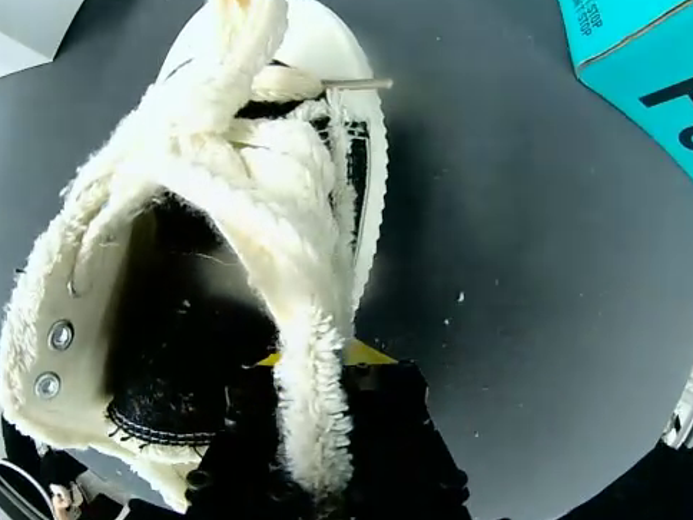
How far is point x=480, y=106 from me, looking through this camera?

0.130 metres

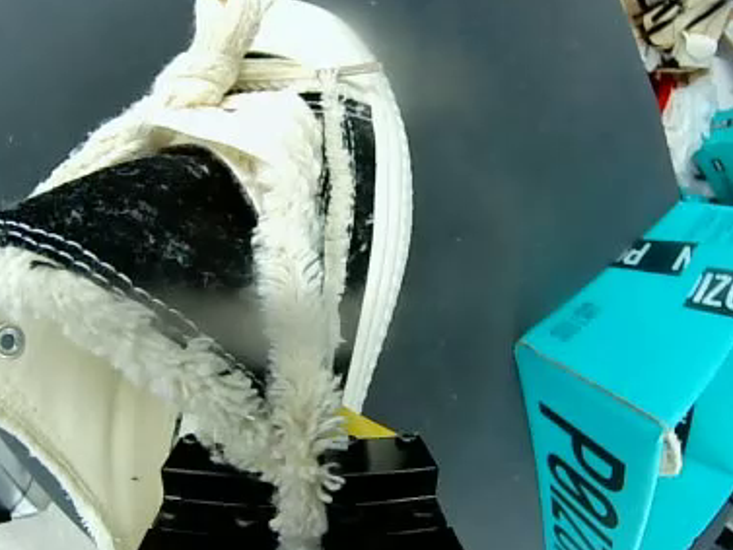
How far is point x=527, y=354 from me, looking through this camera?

0.299 metres

